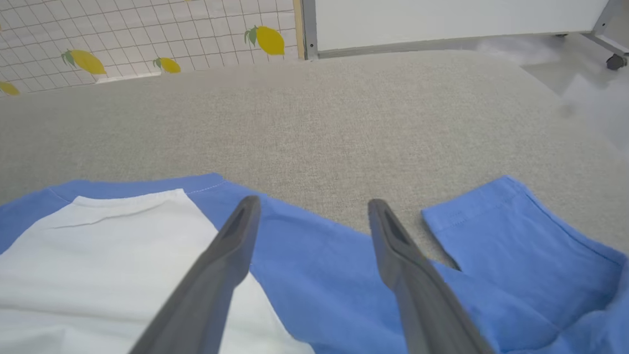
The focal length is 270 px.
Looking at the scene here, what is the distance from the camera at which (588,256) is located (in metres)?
0.19

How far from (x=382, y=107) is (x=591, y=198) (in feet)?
0.65

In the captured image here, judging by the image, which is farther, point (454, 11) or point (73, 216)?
point (454, 11)

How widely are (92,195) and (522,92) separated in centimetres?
47.3

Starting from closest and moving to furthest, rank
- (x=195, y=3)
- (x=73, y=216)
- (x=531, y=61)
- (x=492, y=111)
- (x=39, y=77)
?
1. (x=73, y=216)
2. (x=492, y=111)
3. (x=195, y=3)
4. (x=39, y=77)
5. (x=531, y=61)

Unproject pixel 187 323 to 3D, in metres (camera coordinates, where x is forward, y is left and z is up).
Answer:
(0.060, 0.028, -0.033)

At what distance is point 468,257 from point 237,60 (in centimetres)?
86.5

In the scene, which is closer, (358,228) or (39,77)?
(358,228)

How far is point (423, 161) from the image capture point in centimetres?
25.3

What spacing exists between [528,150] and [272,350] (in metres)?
0.28

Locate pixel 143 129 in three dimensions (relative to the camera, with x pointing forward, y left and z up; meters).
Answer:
(0.296, 0.190, 0.053)

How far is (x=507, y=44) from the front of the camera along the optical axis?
1179 millimetres

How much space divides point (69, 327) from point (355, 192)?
8.82 inches

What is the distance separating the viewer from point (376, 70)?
0.37m

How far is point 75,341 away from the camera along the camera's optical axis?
6.44 inches

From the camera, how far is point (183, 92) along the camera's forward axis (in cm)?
35.1

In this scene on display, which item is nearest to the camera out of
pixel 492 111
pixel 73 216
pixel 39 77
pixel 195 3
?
pixel 73 216

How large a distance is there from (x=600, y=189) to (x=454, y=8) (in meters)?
0.98

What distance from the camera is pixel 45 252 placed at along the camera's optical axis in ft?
0.66

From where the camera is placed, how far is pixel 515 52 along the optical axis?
3.760ft

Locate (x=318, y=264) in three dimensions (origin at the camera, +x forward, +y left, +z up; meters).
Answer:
(0.189, -0.003, -0.060)

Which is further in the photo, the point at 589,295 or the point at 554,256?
the point at 554,256

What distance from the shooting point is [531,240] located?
0.661ft
